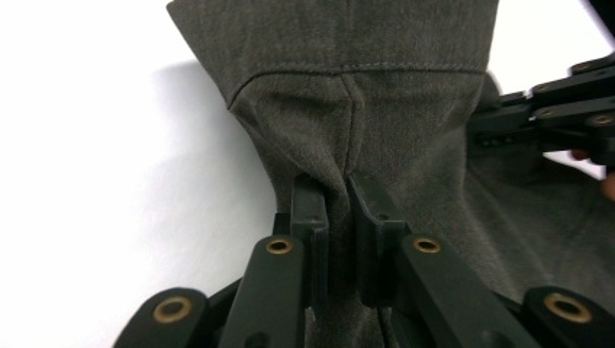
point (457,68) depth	12.5cm.
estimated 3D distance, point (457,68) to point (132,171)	14.5cm.
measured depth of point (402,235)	7.7cm.
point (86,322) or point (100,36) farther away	Point (100,36).
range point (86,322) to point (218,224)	6.1cm.
